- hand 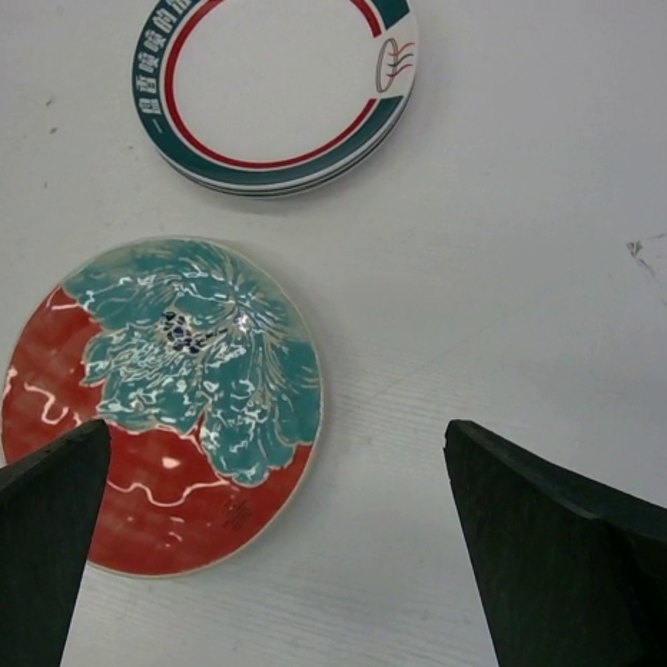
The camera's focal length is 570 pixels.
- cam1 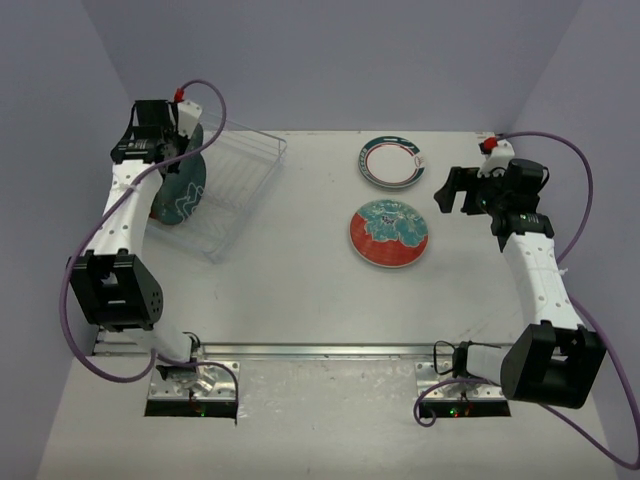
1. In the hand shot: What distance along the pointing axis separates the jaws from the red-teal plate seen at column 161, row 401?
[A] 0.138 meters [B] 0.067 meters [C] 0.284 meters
A
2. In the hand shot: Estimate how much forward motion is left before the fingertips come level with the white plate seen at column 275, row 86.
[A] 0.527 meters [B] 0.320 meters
B
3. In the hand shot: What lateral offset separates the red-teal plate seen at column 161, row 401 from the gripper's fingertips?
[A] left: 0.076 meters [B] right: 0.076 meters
A
